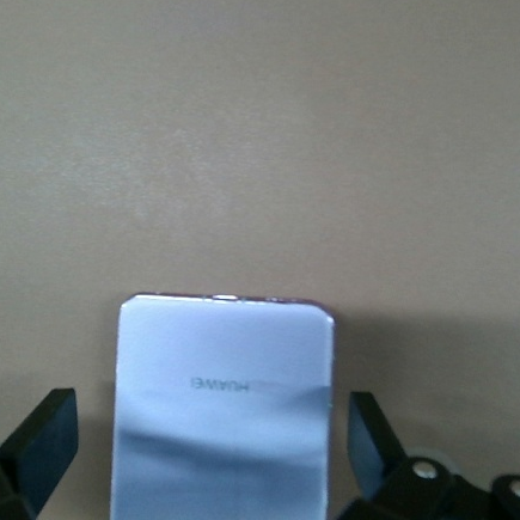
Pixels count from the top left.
How far off are the gripper fingertips from the phone @ (x=225, y=375)?
Measured at the fingertips, my distance to the phone @ (x=225, y=375) is 1.6 cm.
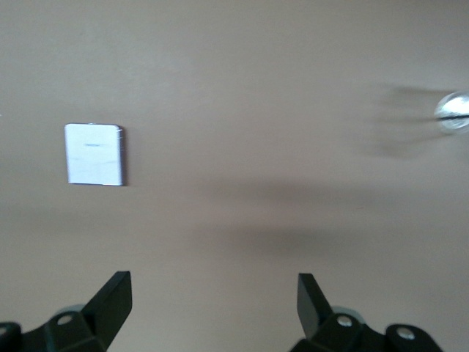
How far off are the gripper fingertips from the phone @ (x=93, y=146)?
Measured at the fingertips, my distance to the phone @ (x=93, y=146) is 30.8 cm.
